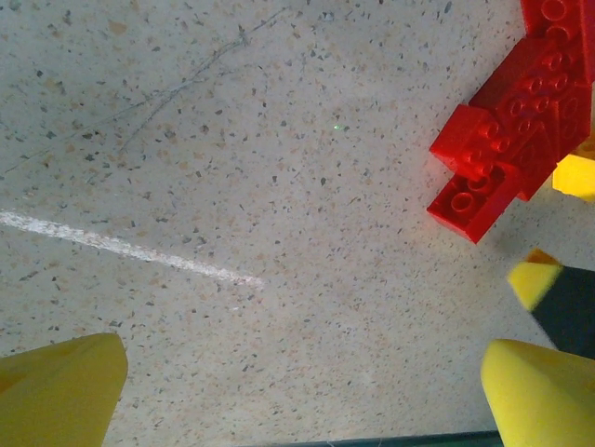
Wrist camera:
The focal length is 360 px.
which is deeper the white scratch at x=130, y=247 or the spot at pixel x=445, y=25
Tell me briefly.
The spot at pixel x=445, y=25, I'd say.
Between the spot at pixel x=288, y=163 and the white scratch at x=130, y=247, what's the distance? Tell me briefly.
8.1 cm or so.
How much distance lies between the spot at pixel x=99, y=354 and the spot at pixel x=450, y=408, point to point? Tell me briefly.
Just about 41.8 cm.
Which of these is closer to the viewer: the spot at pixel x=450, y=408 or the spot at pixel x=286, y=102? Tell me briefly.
I'd say the spot at pixel x=286, y=102.
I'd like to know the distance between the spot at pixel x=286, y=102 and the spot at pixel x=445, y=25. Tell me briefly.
Around 9.4 cm.
